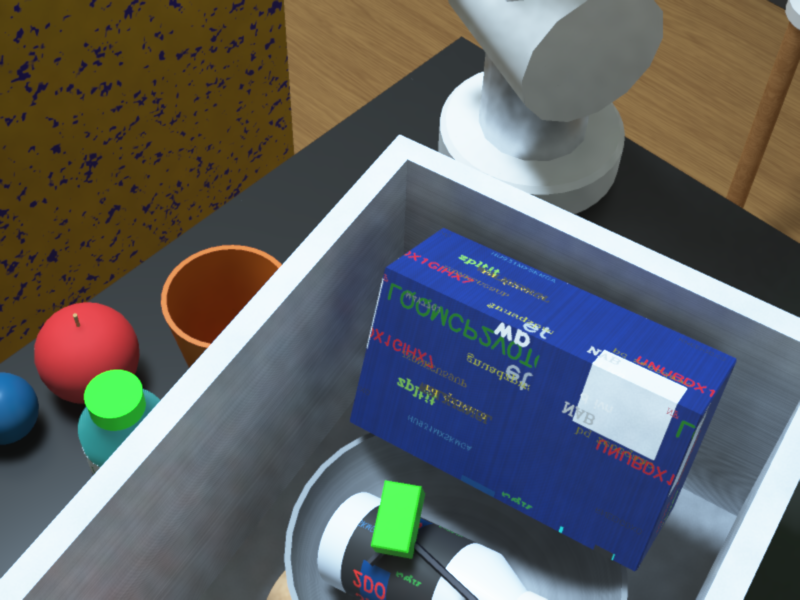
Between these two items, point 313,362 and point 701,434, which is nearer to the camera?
point 701,434

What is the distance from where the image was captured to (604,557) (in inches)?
24.01

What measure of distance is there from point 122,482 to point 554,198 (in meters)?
0.406

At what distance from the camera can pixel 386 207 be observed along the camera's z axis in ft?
2.075

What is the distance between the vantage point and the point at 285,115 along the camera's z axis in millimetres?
1235

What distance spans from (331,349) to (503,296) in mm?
124

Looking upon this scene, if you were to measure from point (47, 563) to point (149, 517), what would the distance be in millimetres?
69

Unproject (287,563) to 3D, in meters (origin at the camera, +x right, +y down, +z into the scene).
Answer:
(-0.055, 0.129, 0.576)

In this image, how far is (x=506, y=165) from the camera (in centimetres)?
81.4

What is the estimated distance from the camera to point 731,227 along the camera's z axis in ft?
2.724

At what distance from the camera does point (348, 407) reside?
72.8 centimetres

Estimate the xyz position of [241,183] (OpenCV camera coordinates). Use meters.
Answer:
(-0.168, -0.124, 1.245)

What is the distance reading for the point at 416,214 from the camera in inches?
25.87

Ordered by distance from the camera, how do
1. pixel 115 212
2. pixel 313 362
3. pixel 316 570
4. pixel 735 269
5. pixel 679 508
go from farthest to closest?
pixel 115 212 > pixel 735 269 > pixel 679 508 > pixel 313 362 > pixel 316 570

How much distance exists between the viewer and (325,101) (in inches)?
76.64

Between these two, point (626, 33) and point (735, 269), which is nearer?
point (626, 33)

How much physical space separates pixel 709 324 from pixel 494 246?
0.123m
